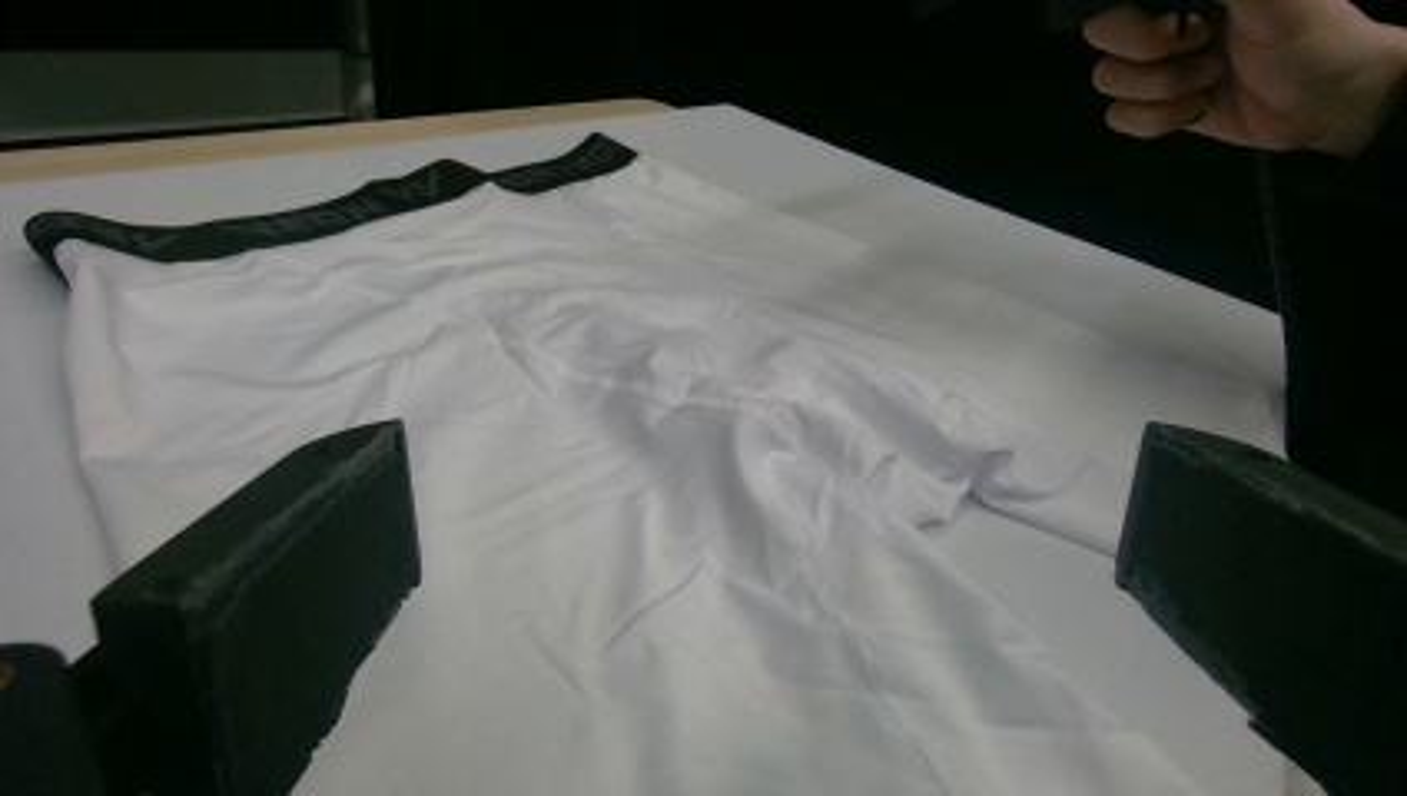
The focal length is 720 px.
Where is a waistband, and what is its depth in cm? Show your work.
Location: (303, 217)
Edge pixels: (33, 250), (628, 164)
Size in the image = √((628 − 33)² + (250 − 164)²) = 601 px
True size ≈ 30.4 cm
Depth = focal length × true size / size in the image = 720 × 30.4 / 601 = 36.4 cm
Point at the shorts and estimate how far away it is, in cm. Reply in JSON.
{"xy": [665, 412], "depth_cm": 25.3}
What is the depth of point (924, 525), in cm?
24.9
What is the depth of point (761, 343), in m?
0.324
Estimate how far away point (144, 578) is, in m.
0.054
